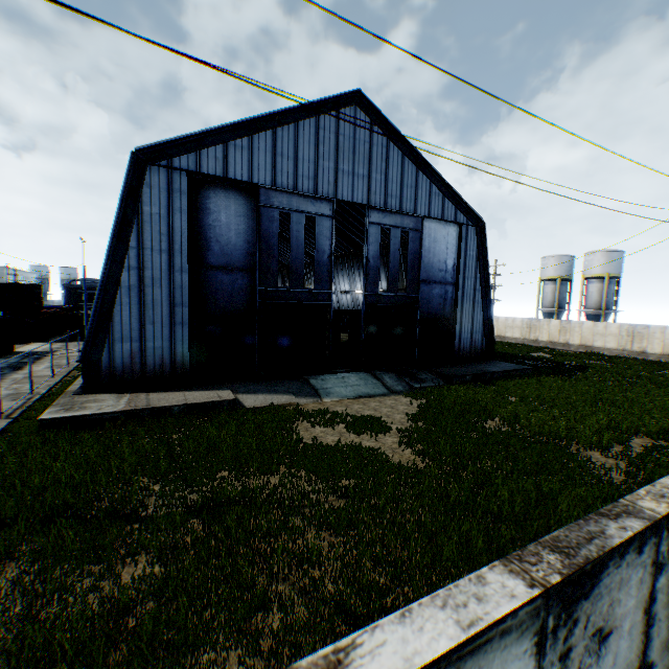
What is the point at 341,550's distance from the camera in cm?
692

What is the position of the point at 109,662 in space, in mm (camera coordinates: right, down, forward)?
(-3030, 4409, 4500)

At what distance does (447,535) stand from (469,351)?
853 inches

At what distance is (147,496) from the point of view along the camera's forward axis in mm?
8461

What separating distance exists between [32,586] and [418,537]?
7.08 meters

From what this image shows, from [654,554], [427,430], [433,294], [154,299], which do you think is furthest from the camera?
[433,294]

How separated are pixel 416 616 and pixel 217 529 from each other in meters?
6.82

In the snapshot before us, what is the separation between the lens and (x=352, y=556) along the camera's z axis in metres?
6.39

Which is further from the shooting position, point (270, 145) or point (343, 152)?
point (343, 152)

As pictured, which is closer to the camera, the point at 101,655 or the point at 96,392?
the point at 101,655

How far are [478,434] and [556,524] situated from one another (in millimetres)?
5570

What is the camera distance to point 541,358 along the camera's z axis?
1324 inches

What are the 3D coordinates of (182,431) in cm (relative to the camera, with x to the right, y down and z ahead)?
(-561, 357, 1234)

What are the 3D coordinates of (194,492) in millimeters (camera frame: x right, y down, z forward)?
(-3676, 4172, 8812)

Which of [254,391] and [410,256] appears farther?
[410,256]

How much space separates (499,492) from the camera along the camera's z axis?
8617 millimetres

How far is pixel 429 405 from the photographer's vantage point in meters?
17.0

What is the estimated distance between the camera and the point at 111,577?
609 cm

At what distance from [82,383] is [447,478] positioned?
57.9ft

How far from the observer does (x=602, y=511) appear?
7.06 ft

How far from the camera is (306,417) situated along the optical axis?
1443 cm

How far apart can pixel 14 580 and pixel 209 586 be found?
3.42 metres

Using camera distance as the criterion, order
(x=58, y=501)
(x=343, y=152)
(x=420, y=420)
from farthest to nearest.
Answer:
(x=343, y=152) > (x=420, y=420) > (x=58, y=501)
